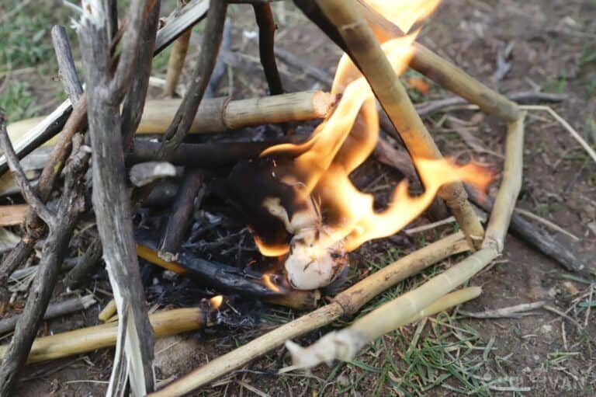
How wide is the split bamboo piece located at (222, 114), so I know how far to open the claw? 3.0 cm
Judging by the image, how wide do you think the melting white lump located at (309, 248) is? 4.3 cm
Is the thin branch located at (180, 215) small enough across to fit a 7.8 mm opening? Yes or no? no
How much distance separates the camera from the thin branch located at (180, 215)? 75.9 cm
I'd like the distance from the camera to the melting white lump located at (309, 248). 74.9 cm
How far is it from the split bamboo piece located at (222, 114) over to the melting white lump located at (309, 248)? 14.6 cm
